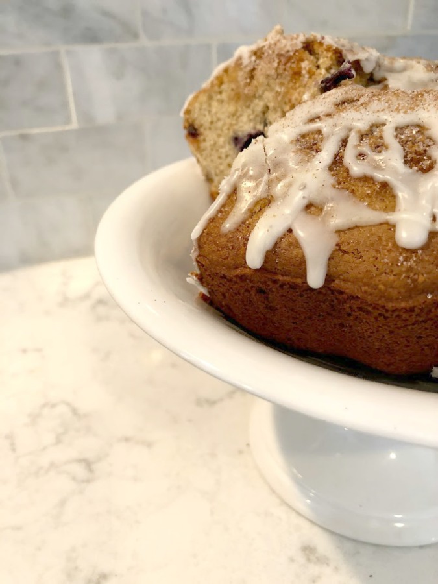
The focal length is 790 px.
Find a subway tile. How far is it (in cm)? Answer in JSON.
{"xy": [135, 80], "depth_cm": 80.1}
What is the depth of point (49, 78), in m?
0.772
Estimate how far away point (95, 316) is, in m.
0.751
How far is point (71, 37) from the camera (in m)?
0.759
